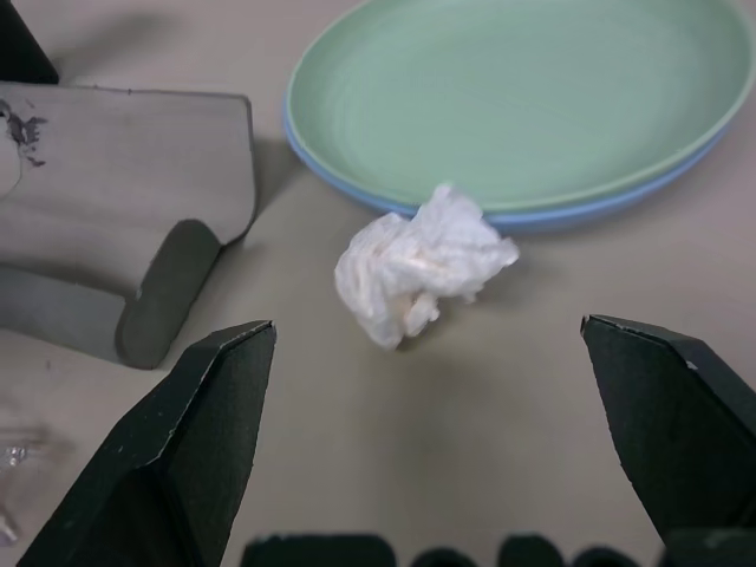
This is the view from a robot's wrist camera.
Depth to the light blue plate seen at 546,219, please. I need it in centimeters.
Roughly 14.5 cm from the viewpoint.
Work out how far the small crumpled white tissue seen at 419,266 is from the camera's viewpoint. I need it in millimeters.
It's roughly 140 mm from the lens.
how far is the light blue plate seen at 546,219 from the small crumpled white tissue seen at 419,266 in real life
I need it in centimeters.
4.3 cm or so.
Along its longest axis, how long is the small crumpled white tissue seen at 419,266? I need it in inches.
It's 2.0 in long.
